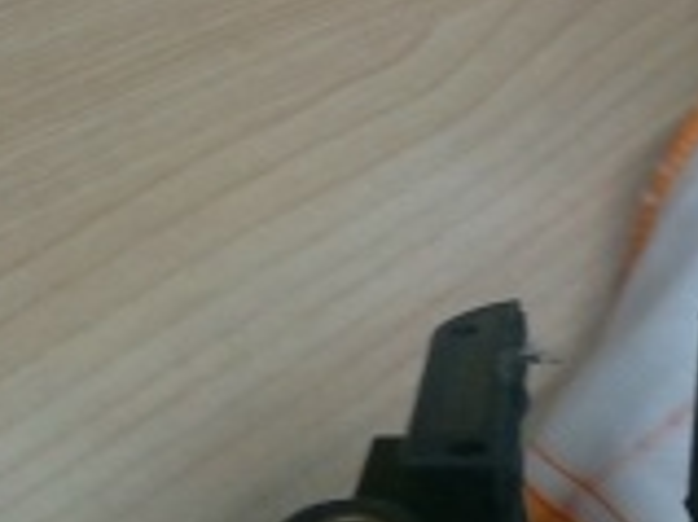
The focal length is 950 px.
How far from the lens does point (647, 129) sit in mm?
185

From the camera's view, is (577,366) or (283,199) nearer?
(577,366)

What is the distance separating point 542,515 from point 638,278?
0.050 m

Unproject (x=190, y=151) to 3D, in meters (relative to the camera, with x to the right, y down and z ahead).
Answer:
(-0.027, -0.019, 0.181)

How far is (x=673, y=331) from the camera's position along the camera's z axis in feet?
0.439

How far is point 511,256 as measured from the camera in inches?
6.61

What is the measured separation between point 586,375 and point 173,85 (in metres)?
0.095

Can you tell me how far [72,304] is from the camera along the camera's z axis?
0.534 ft

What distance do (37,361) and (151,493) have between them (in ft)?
0.095

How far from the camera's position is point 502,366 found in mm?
91

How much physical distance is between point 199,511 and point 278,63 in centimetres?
9.0

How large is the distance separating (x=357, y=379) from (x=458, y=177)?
46 mm

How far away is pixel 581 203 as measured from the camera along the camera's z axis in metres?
0.175

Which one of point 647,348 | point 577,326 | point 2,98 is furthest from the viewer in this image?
point 2,98

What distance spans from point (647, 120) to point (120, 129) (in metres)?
0.100

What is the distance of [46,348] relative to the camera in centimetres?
15.8

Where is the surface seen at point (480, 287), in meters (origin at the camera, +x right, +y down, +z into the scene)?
(0.023, 0.005, 0.164)

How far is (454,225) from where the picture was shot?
6.76 inches

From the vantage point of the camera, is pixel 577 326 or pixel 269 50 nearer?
pixel 577 326

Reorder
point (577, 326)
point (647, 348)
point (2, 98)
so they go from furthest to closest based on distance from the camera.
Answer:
point (2, 98) → point (577, 326) → point (647, 348)

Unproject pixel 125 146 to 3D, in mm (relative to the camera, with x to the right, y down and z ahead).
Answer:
(-38, -20, 181)

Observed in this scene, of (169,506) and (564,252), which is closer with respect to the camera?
(169,506)

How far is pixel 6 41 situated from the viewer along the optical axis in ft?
0.639
